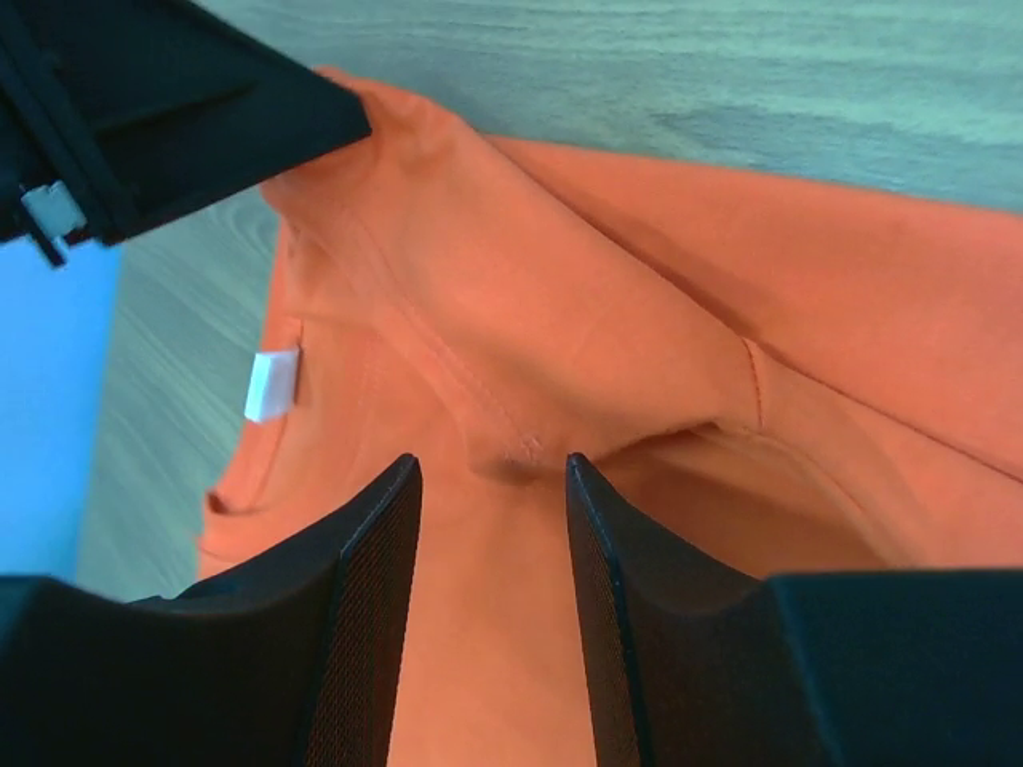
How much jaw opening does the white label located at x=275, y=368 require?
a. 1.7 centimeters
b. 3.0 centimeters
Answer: a
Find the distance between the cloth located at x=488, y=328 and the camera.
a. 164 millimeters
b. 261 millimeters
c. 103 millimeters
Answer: a
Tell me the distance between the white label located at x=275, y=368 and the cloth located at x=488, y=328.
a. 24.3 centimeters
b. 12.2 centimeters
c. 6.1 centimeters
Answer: b
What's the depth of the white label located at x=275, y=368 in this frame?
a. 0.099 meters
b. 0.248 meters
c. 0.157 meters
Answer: b
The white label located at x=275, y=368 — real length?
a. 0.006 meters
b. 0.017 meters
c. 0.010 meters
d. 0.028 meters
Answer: d
